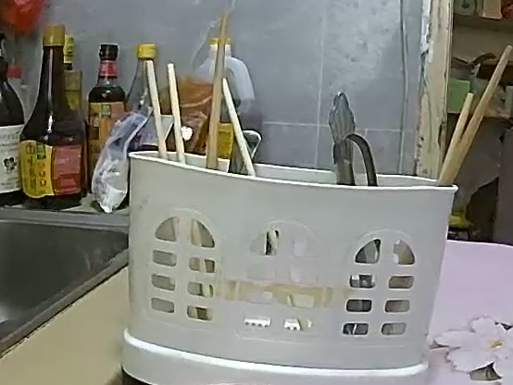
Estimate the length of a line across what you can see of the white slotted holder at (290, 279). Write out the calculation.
True span ≈ 17.4 cm
Edges: (130, 268), (434, 297)
Span in pixels = √((434 − 130)² + (297 − 268)²) = 305 px
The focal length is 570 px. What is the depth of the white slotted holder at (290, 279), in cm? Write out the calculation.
Distance = focal length × true span / span in pixels = 570 × 17.4 / 305 = 32.5 cm
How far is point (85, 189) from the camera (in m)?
0.82
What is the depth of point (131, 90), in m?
0.89
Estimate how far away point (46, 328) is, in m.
0.38
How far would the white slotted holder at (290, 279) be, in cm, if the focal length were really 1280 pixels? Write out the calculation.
Distance = focal length × true span / span in pixels = 1280 × 17.4 / 305 = 73.0 cm
